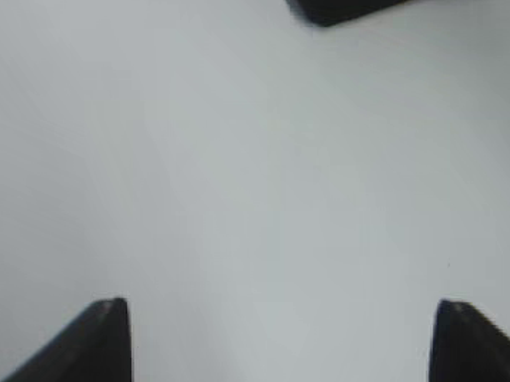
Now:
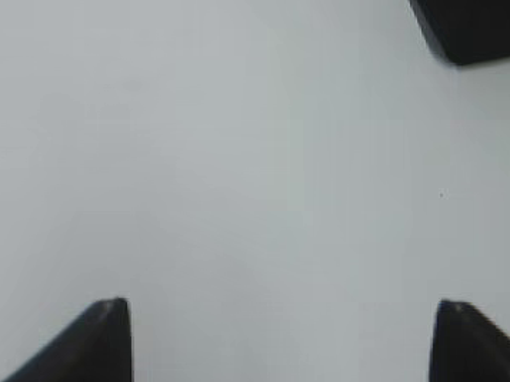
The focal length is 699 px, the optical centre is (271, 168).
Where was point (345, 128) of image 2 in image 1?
[202, 119]
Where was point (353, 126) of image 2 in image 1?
[211, 114]
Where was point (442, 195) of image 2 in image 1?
[309, 189]
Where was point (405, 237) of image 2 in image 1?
[274, 242]
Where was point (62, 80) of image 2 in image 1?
out of view
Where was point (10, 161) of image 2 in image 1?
out of view
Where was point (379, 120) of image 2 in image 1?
[238, 104]
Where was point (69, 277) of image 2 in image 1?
out of view
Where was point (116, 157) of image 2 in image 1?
out of view
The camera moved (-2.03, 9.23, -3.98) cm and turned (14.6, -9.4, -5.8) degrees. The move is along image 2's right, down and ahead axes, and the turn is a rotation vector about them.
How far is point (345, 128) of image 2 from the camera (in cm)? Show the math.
Match in image 1: (202, 119)
Lens distortion: small
Without the rotation = (202, 119) rotated by (-14.6, 9.4, 5.8) degrees = (313, 298)
Parallax in y = 298 - 128 = 170 px
Pixels from centre = 298 - 168 = 130 px
Depth = (focal length * move down - pixels from centre * move ahead) / parallax = (699 * 9.23 - 130 * (-3.98)) / 170 = (6451.77 - (-517.4)) / 170 = 6969.17 / 170 = 41.0 cm
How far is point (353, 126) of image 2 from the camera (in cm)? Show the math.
Match in image 1: (211, 114)
Lens distortion: small
Without the rotation = (211, 114) rotated by (-14.6, 9.4, 5.8) degrees = (323, 294)
Parallax in y = 294 - 126 = 168 px
Pixels from centre = 294 - 168 = 126 px
Depth = (focal length * move down - pixels from centre * move ahead) / parallax = (699 * 9.23 - 126 * (-3.98)) / 168 = (6451.77 - (-501.48)) / 168 = 6953.25 / 168 = 41.4 cm
